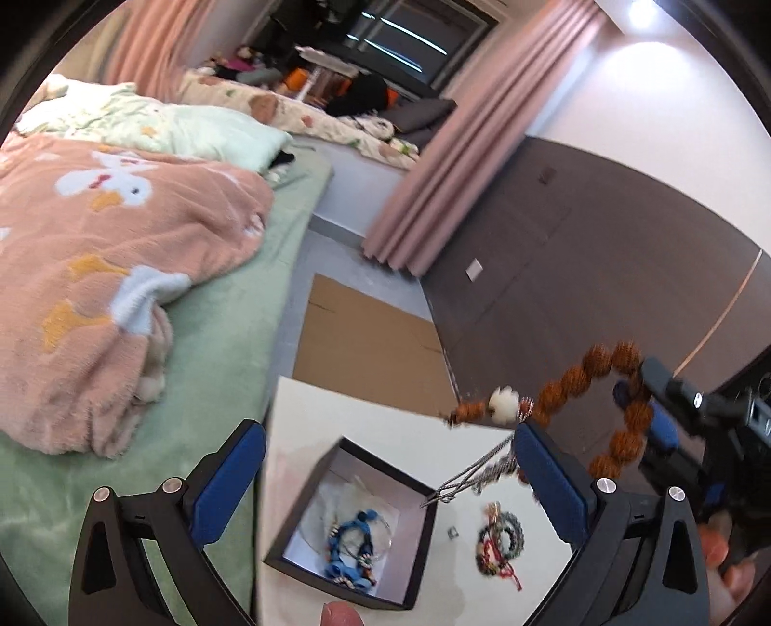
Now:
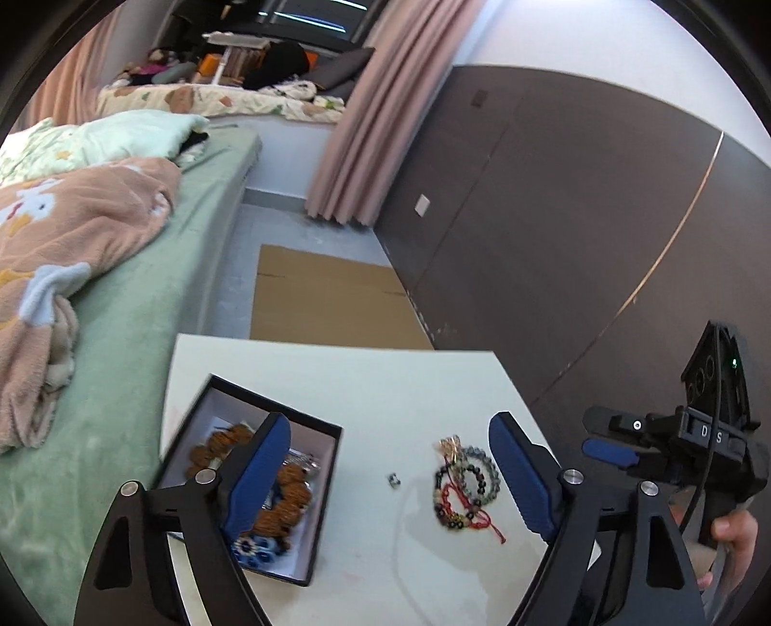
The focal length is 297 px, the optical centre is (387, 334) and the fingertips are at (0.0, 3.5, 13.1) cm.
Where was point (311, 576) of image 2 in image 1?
[411, 603]
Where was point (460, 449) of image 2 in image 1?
[500, 514]
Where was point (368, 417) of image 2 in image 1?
[440, 480]
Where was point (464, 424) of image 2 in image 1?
[504, 493]
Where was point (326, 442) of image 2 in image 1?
[412, 497]
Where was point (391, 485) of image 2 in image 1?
[449, 537]
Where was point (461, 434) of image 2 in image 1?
[501, 501]
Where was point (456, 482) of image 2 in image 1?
[494, 539]
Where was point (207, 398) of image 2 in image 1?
[335, 457]
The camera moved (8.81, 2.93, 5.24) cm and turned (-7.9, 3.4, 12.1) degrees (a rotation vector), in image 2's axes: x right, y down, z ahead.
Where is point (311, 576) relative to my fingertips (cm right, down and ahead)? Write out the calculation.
Same point in image 1: (411, 603)
Lens distortion: too large to triangulate
Depth: about 12.1 cm
Right of the camera: about -4.3 cm
Down from the camera: about 13.5 cm
From the fingertips = (right, down, depth) - fingertips = (-4.3, 13.5, 12.1) - (0.0, 3.5, 13.1) = (-4.3, 10.0, -1.0) cm
Would closing now pinch that exact spot? no
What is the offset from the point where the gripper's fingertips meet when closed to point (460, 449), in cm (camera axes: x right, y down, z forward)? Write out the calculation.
Same point in image 1: (500, 514)
Lens distortion: too large to triangulate
Depth: about 29.4 cm
Right of the camera: about 7.8 cm
Down from the camera: about 12.3 cm
From the fingertips = (right, down, depth) - fingertips = (7.8, 12.3, 29.4) - (0.0, 3.5, 13.1) = (7.8, 8.8, 16.3) cm
Would closing now pinch that exact spot? no
